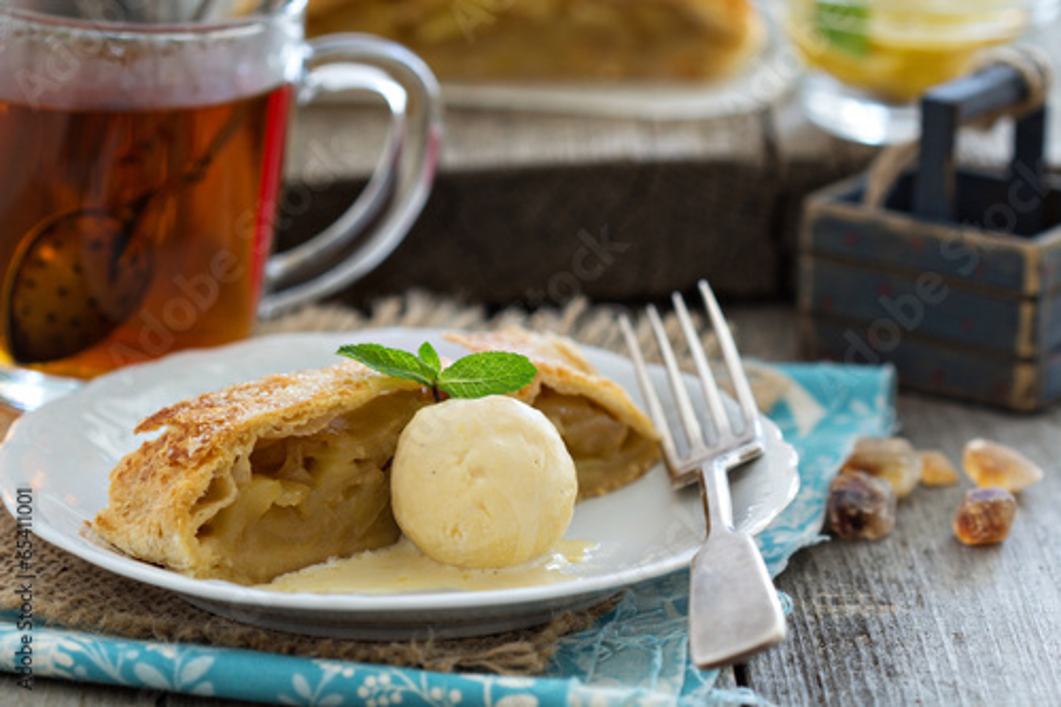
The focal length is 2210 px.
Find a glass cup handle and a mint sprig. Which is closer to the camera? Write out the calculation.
Glass cup handle: pixel (385, 181), depth ≈ 74.7 cm
Mint sprig: pixel (453, 376), depth ≈ 57.0 cm
Compare the depths: 57.0 < 74.7
Closer to the camera: mint sprig
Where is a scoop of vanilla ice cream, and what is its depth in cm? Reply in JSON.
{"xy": [482, 483], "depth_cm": 54.9}
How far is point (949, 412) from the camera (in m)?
0.719
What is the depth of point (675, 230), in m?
0.850
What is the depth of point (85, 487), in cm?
58.0
